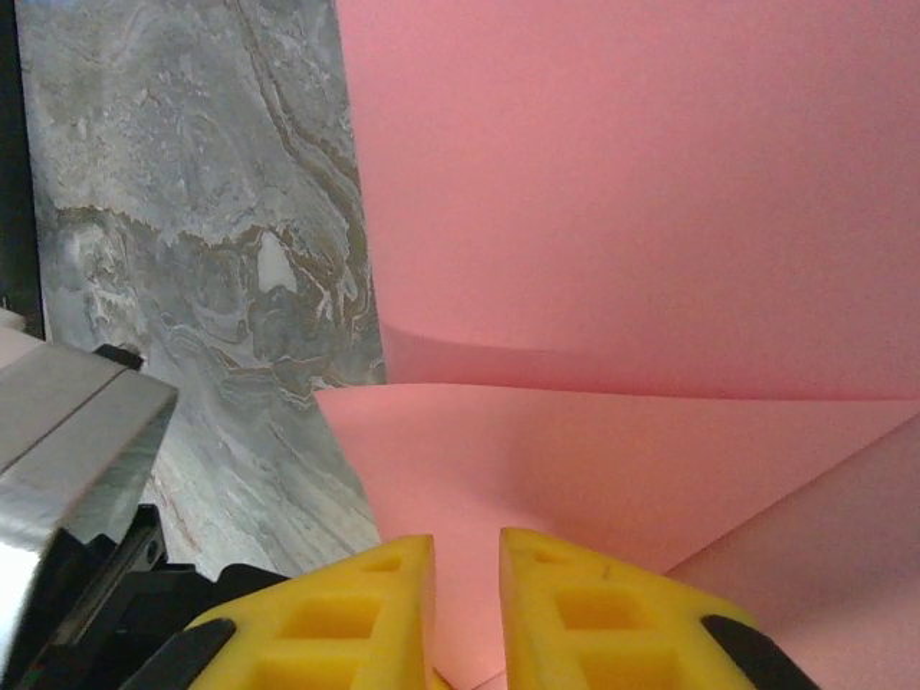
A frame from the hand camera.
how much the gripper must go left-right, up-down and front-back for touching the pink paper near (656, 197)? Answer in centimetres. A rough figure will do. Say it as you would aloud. Three centimetres to the right, six centimetres up, one centimetre forward
